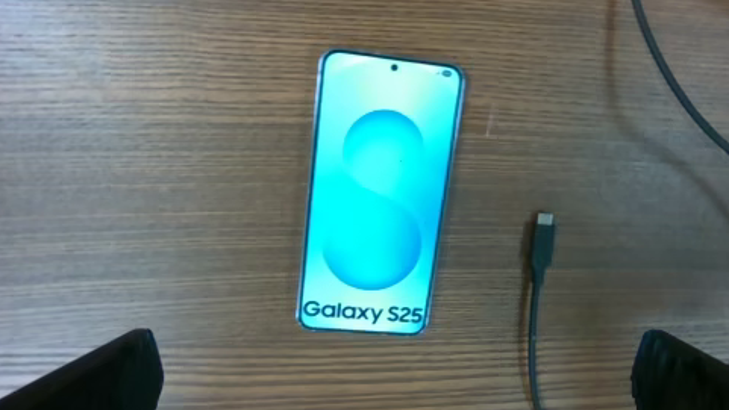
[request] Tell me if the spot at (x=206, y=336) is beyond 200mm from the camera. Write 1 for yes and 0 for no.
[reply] 1
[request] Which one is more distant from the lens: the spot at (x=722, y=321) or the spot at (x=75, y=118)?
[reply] the spot at (x=722, y=321)
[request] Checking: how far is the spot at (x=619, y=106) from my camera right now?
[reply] about 255mm
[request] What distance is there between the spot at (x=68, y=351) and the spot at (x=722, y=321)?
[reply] about 380mm
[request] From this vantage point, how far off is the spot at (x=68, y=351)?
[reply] about 270mm
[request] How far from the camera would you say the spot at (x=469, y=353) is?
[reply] about 287mm
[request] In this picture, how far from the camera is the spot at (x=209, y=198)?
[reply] about 254mm
